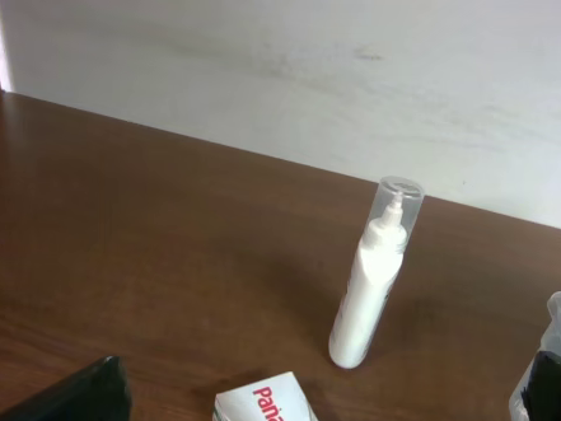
How wide should I open the fingers to get around the white spray bottle at column 400, row 195? Report lengths in cm.
2.7 cm
